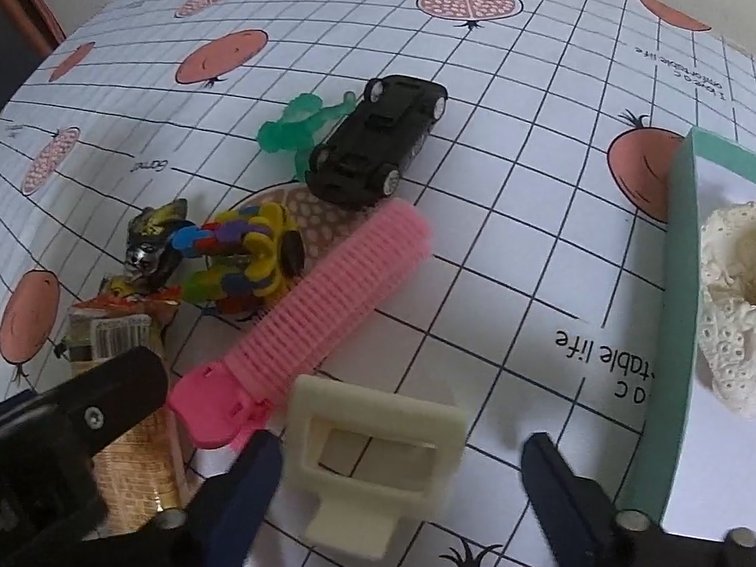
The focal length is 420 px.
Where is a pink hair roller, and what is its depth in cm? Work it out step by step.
Position in the image: (322, 316)
Edge pixels: (280, 299), (329, 354)
Span in pixels = √((329 - 280)² + (354 - 299)²) = 74 px
Physical span ≈ 2.6 cm
Depth = focal length × physical span / span in pixels = 420 × 2.6 / 74 = 14.8 cm
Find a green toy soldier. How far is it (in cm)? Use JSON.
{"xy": [299, 122], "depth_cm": 18.6}
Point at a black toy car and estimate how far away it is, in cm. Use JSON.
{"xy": [383, 139], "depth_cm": 16.1}
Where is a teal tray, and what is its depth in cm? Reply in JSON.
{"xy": [678, 288], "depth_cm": 12.9}
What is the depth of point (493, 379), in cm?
14.0
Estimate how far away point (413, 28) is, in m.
0.217
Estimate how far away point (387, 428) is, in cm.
12.4
